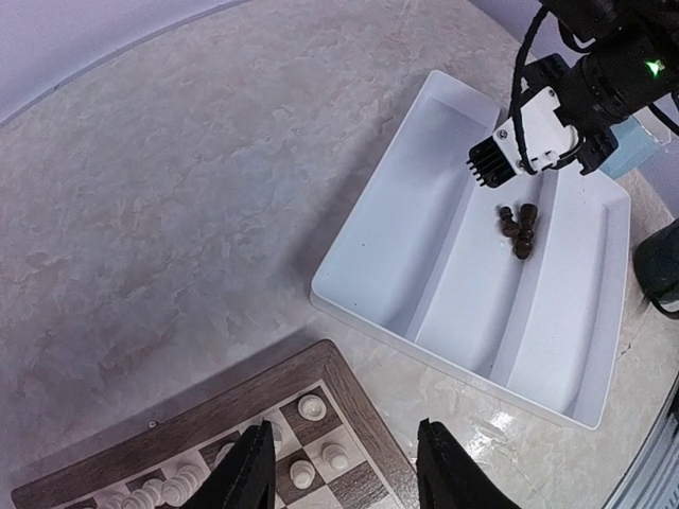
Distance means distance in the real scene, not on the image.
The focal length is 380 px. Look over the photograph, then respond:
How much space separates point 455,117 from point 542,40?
0.995 feet

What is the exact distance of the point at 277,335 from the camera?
26.6cm

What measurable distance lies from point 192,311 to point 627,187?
1.718 feet

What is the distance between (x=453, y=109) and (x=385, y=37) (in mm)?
134

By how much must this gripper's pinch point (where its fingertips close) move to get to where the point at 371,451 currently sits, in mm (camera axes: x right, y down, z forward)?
(19, 78, 128)

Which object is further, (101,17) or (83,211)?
(101,17)

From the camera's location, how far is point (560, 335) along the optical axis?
11.65 inches

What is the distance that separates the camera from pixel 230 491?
61mm

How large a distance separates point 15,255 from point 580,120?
1.606 ft

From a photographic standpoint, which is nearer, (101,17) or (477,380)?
(477,380)

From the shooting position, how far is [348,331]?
0.274m

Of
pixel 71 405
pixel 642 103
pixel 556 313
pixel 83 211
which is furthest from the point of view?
pixel 556 313

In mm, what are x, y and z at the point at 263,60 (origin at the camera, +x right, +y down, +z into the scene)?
(-83, -209, 361)

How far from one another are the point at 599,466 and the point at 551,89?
34.1cm

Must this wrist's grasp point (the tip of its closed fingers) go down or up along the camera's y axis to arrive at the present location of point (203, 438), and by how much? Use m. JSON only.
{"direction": "down", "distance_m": 0.067}

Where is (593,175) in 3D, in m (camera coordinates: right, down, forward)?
(0.279, -0.088, 0.343)

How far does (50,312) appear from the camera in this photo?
24.0cm

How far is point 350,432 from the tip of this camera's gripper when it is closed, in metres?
0.146

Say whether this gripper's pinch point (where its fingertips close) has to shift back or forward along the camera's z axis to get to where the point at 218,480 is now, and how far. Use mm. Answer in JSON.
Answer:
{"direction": "back", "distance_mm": 30}

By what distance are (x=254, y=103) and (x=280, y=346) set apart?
229 millimetres

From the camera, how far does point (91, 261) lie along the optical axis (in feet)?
0.856

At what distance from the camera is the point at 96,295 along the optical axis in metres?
0.252

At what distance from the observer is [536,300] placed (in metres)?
0.304

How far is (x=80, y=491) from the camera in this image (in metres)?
0.178

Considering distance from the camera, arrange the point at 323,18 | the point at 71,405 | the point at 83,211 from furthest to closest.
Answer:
the point at 323,18
the point at 83,211
the point at 71,405

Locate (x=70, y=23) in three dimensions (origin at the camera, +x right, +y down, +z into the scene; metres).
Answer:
(-0.305, -0.261, 0.287)
